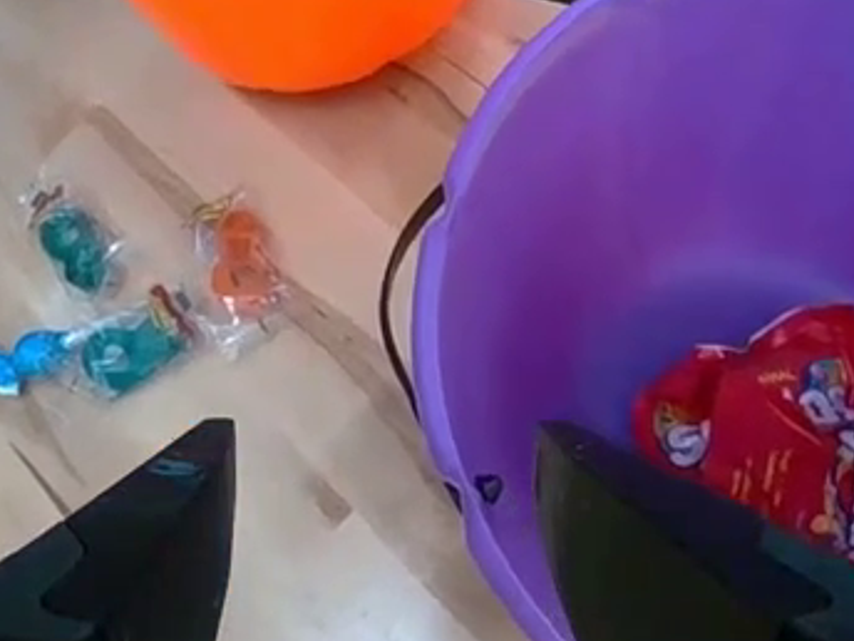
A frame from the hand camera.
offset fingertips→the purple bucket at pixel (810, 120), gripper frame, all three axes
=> 4.8 inches to the right, 1.2 inches up and 5.1 inches forward in the hand's frame.
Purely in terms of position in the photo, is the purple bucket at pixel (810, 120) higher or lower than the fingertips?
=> In the photo, the purple bucket at pixel (810, 120) appears higher than the fingertips.
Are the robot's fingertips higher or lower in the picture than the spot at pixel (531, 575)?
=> In the picture, the robot's fingertips appear higher than the spot at pixel (531, 575).
